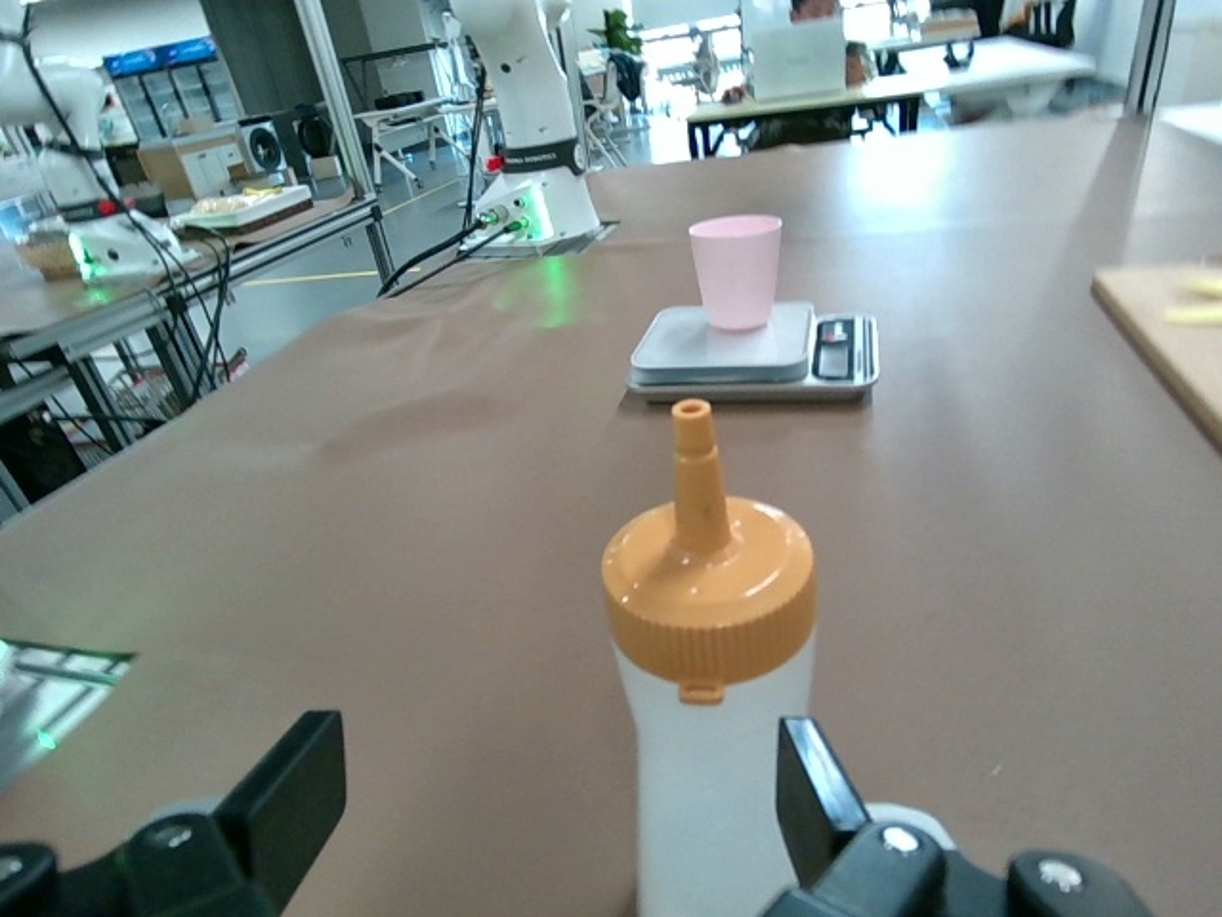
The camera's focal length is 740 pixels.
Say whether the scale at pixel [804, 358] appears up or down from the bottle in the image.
up

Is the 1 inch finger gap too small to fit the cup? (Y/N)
Y

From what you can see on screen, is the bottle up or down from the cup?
down

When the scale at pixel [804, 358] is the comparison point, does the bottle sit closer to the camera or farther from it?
closer

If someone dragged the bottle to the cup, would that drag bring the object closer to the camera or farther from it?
farther

